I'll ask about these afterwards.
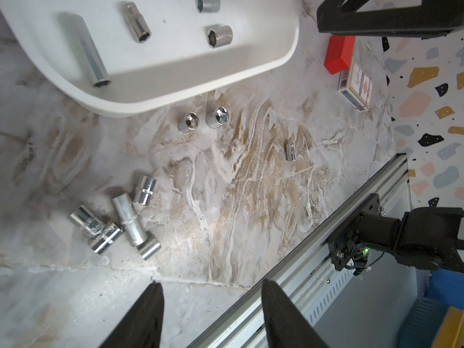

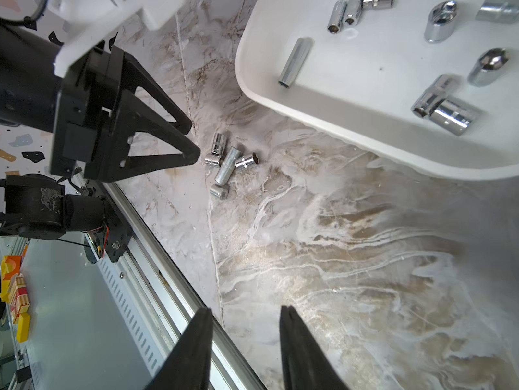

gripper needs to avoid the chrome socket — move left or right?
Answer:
Left.
